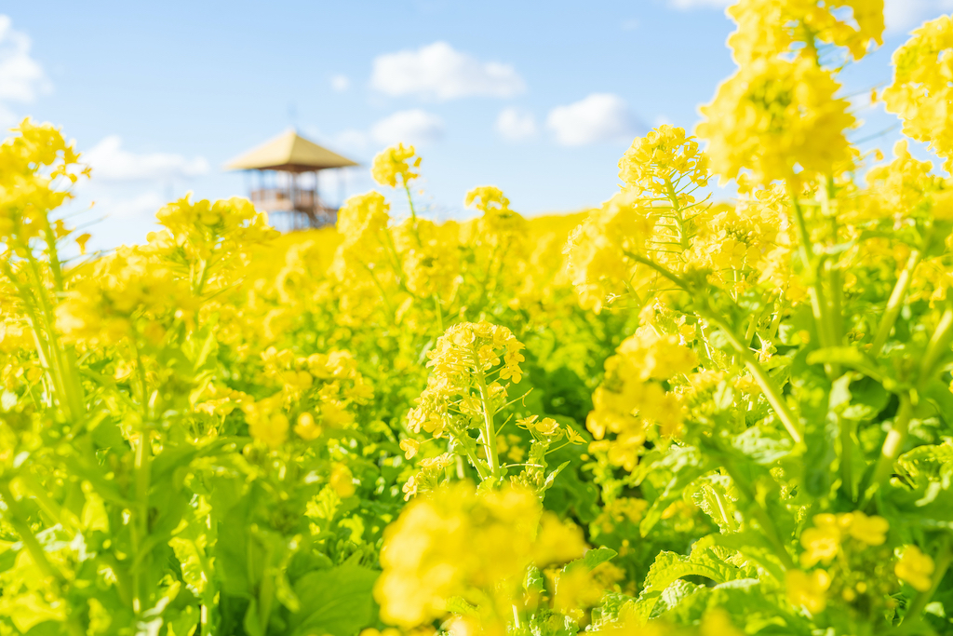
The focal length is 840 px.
Measured across, the yellow flower @ (466, 552) comes to seven centimetres.
Measured point to point, the yellow flower @ (466, 552) and the thick stem @ (744, 356) are sixteen centimetres apart.
The length of the flower cluster @ (637, 394) is about six centimetres.
Seen from the camera, of the flower cluster @ (637, 394) and the yellow flower @ (466, 552) the further one is the flower cluster.
